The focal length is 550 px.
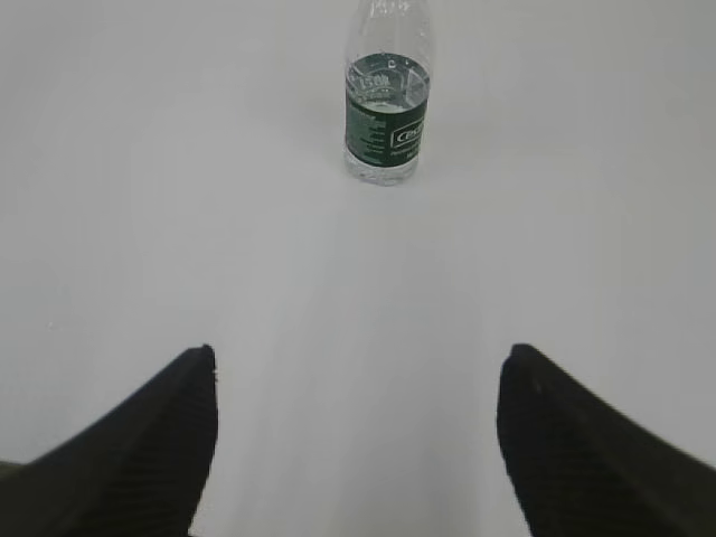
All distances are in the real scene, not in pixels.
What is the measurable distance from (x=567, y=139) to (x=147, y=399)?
1.429 feet

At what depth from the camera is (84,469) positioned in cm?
7.4

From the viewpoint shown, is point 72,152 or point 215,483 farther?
point 72,152

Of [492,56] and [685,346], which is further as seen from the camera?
[492,56]

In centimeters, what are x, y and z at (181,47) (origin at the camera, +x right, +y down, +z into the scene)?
(-16.3, -18.3, 50.4)

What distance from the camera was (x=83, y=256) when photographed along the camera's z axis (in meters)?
0.39

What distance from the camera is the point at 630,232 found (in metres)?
0.41

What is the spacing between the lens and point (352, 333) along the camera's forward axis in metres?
0.36

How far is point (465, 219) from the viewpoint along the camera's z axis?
1.356 feet

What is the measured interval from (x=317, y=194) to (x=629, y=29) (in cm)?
35.6

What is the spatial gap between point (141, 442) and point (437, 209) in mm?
353

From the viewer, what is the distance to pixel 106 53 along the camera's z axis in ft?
1.63

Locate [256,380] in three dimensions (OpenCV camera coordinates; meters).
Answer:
(-0.065, 0.083, 0.346)

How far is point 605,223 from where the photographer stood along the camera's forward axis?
0.41m

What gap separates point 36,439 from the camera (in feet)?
1.07

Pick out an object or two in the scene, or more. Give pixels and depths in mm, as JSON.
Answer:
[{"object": "bottle", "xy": [386, 106], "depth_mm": 359}]

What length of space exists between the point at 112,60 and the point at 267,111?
0.15 metres
